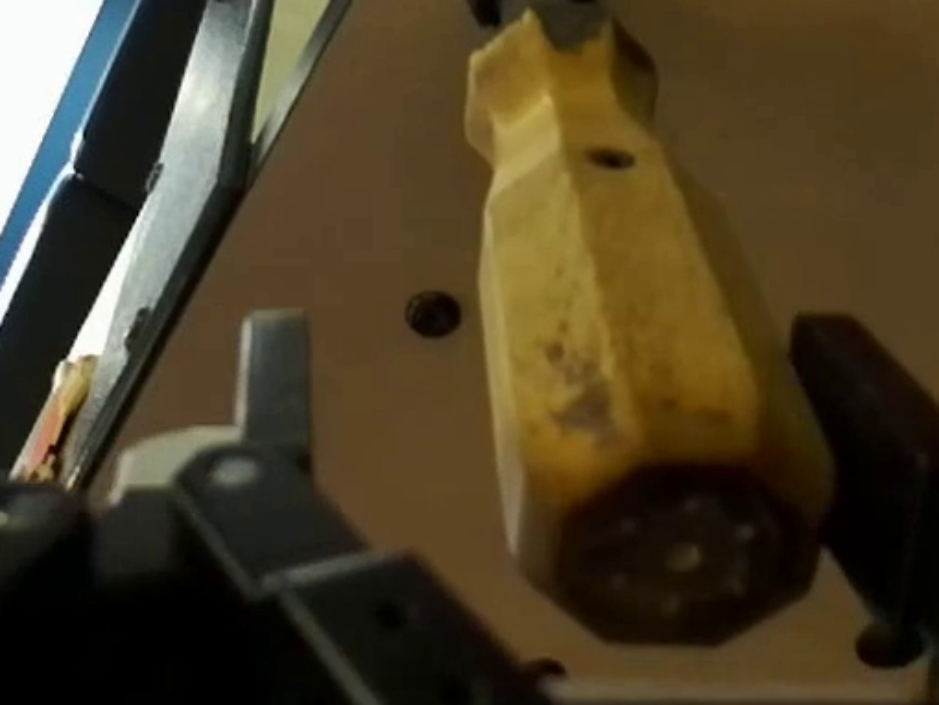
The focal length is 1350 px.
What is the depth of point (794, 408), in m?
0.147
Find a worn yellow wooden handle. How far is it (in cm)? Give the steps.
Pixel: (626, 342)
Opposite edges: (489, 383), (746, 272)
Size in pixels = √((746 - 489)² + (383 - 272)²) = 280 px
Physical size ≈ 3.4 cm
Distance = focal length · physical size / size in pixels = 1350 · 3.4 / 280 = 16.4 cm
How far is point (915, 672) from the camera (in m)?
0.403
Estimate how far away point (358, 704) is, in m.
0.086
